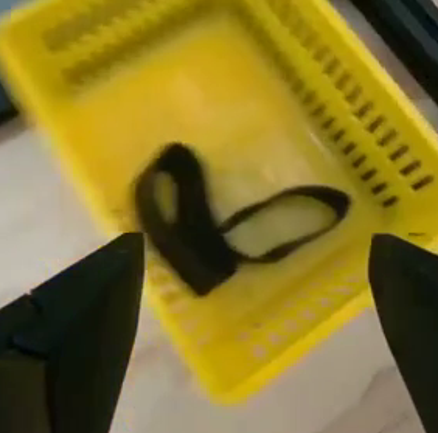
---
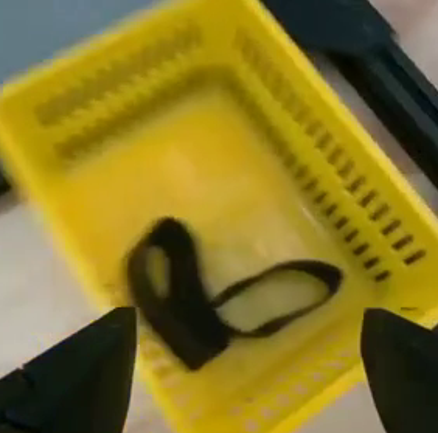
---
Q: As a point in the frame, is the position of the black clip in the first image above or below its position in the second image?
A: Above.
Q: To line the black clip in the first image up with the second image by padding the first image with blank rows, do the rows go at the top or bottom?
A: Top.
